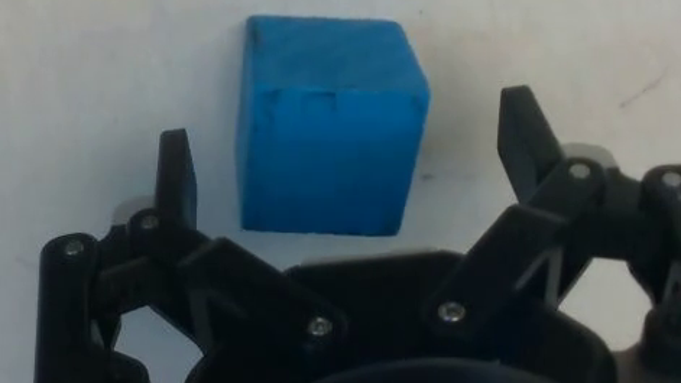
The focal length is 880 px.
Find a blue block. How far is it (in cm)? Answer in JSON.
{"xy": [333, 106], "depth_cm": 24.1}
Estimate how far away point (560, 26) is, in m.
0.280
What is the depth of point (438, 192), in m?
0.318
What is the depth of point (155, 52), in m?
0.284
